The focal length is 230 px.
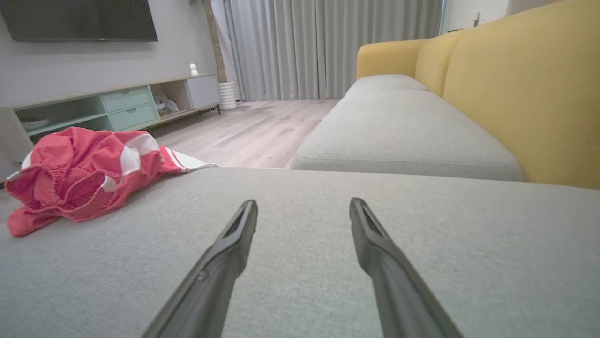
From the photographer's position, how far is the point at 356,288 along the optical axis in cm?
19.5

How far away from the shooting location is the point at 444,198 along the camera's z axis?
1.025 ft

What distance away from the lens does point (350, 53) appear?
3162 millimetres

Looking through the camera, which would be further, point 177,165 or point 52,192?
point 177,165

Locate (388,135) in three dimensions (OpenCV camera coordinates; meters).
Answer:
(0.236, -0.140, 0.620)

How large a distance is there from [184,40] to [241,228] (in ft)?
11.385

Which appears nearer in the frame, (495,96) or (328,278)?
(328,278)

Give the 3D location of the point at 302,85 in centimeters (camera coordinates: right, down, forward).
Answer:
(2.5, -157.2, 353.2)

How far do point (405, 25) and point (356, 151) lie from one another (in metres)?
3.208

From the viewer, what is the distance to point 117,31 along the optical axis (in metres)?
1.933

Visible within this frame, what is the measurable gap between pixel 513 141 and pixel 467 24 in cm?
192.9

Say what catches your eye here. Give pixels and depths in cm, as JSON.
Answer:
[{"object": "garment", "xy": [79, 173], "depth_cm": 34.7}]

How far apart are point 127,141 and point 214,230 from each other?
0.853 feet

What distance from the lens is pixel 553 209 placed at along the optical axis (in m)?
0.278

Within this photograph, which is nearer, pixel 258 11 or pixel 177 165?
pixel 177 165

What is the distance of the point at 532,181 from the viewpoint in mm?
499

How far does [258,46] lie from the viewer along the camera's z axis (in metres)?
3.449

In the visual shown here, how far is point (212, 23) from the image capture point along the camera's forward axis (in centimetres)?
284.1
